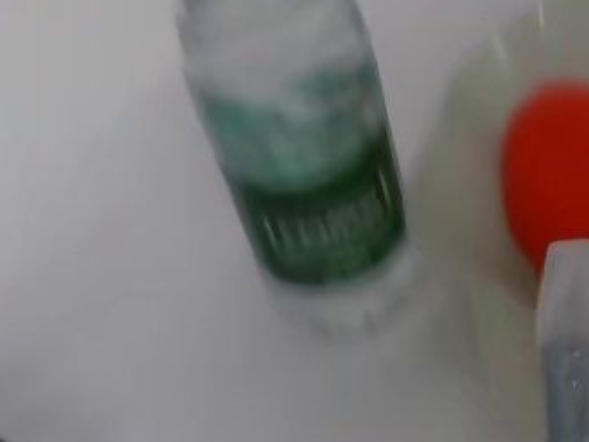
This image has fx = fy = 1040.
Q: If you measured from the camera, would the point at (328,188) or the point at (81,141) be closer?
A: The point at (328,188) is closer.
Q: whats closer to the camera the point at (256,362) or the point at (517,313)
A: The point at (517,313), by the look of it.
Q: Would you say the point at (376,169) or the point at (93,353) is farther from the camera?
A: The point at (93,353) is the farther one.
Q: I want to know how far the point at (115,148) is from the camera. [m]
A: Roughly 0.480 metres.
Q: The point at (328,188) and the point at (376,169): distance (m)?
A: Close to 0.019 metres.
